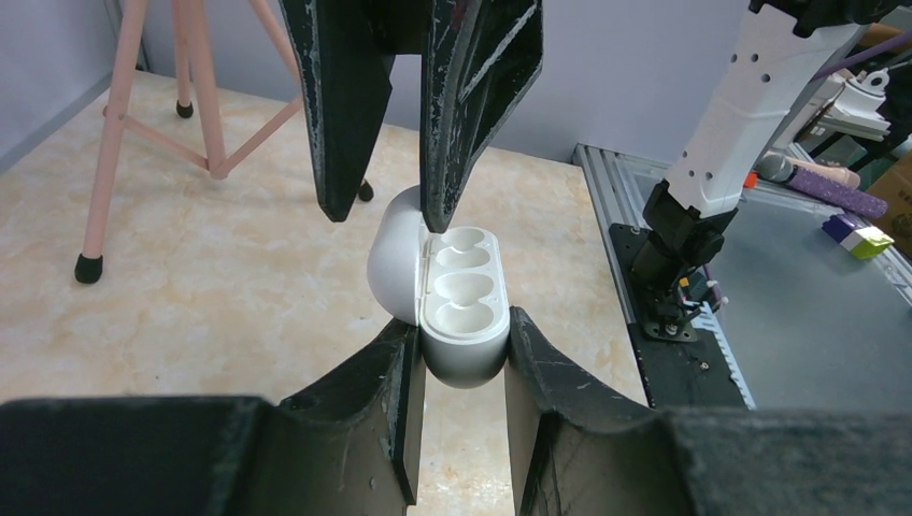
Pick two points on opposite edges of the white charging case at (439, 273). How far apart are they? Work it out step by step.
Real size ~ 5.1 cm
Edge pixels: (388, 206), (504, 358)
Size in pixels = sqrt((504 - 388)**2 + (358 - 206)**2) = 191 px
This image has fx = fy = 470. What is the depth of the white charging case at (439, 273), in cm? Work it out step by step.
Depth = focal length * real size / size in pixels = 470 * 5.1 / 191 = 12.5 cm
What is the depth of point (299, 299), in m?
0.47
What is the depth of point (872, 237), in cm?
77.1
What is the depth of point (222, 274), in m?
0.47
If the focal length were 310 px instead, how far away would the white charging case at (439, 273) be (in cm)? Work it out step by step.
Depth = focal length * real size / size in pixels = 310 * 5.1 / 191 = 8.3 cm
